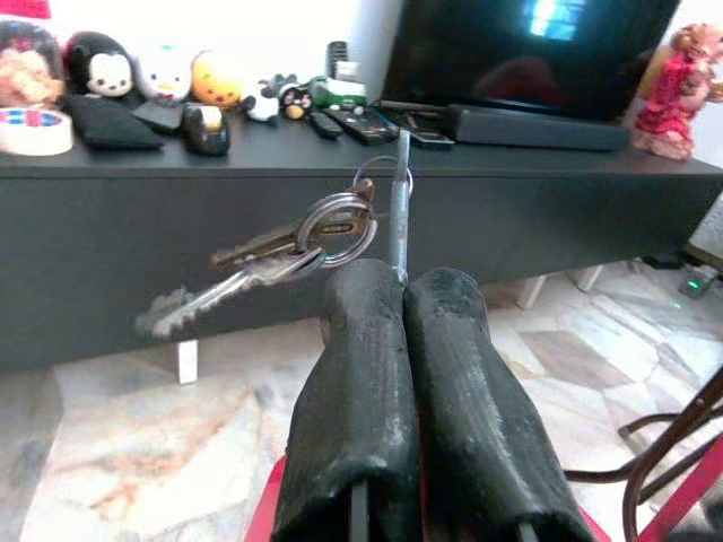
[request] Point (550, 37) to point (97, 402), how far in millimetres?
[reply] 1331 millimeters.
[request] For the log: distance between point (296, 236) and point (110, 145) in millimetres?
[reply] 625 millimeters.
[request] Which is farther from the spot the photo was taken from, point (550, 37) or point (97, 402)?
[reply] Point (550, 37).
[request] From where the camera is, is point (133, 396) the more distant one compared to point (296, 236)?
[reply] Yes.
